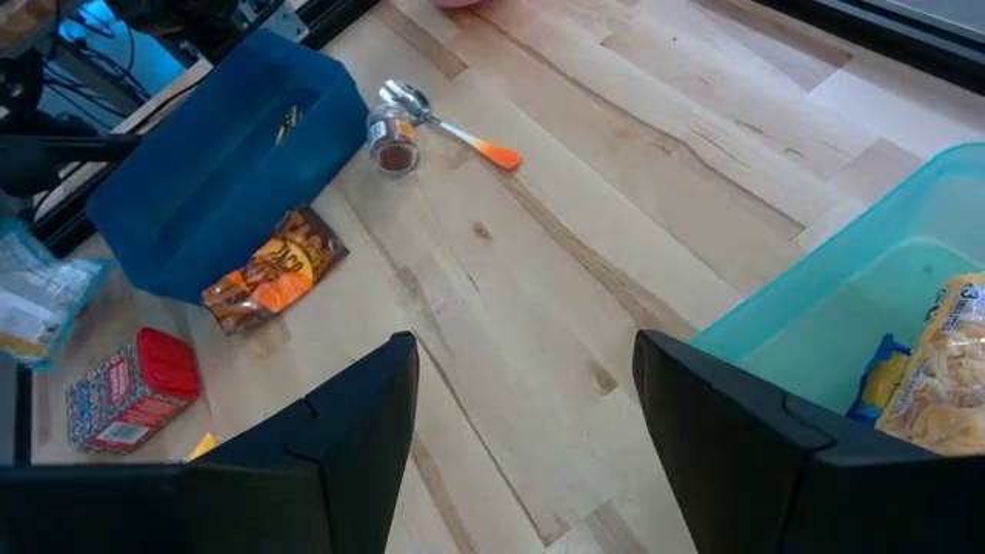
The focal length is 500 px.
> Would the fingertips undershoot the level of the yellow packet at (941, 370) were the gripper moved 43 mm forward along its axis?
yes
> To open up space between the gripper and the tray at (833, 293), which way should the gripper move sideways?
left
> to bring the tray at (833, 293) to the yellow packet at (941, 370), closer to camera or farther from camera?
closer
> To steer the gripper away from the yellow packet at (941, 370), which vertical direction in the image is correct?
up
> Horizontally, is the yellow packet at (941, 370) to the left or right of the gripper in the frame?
right
